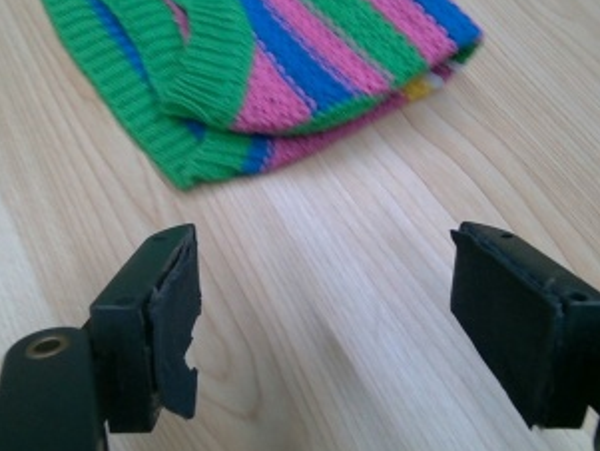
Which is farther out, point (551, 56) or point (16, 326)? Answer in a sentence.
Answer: Of point (551, 56) and point (16, 326), the more distant from the viewpoint is point (551, 56).
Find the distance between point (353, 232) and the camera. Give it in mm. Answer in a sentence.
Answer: The camera sees point (353, 232) at a depth of 155 millimeters.
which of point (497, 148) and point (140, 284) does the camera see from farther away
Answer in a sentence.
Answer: Seen from the camera, of point (497, 148) and point (140, 284) the further one is point (497, 148).
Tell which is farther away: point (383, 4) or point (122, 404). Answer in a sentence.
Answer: As for point (383, 4) and point (122, 404), the farther away is point (383, 4).
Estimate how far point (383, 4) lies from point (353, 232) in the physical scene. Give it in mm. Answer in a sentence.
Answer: In the real scene, point (353, 232) and point (383, 4) are separated by 87 millimeters, point to point.
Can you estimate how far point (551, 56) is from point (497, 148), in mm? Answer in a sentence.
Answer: A straight line from point (497, 148) to point (551, 56) would be 73 millimeters long.
